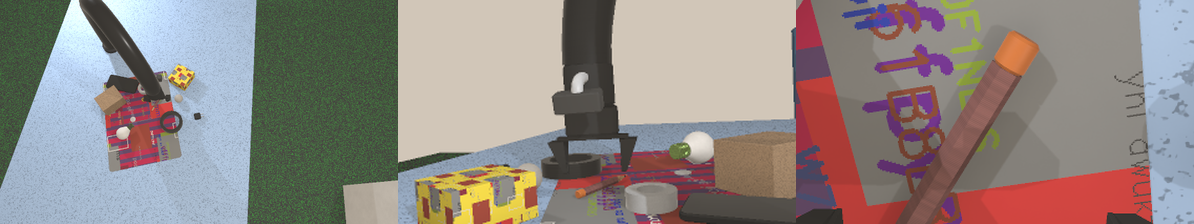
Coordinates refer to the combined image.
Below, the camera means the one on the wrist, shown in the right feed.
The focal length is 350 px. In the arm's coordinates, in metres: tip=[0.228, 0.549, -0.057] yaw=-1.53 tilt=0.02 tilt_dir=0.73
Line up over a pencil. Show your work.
Pencil: pixel (956, 150)
Going straight down, the gripper lands at: (975, 177)
Error right in the image: about -0.005 m
Error up in the image: about 0.015 m
Image right, in the arm's axes = (cos(yaw), sin(yaw)) = (cos(-1.53), sin(-1.53)) = (0.041, -0.999)
Image up, in the arm's axes = (-sin(yaw), cos(yaw)) = (0.999, 0.041)
Move = error right * image right + error up * image up = -0.005 * (0.041, -0.999) + 0.015 * (0.999, 0.041) = (0.015, 0.006) m
Target = tip + move = (0.228, 0.549) + (0.015, 0.006) = (0.243, 0.555) m
Distance to move = sqrt(0.015^2 + 0.006^2) = 0.016 m
Lined up before the move (within 0.02 m)? 0.016 < 0.02, so yes
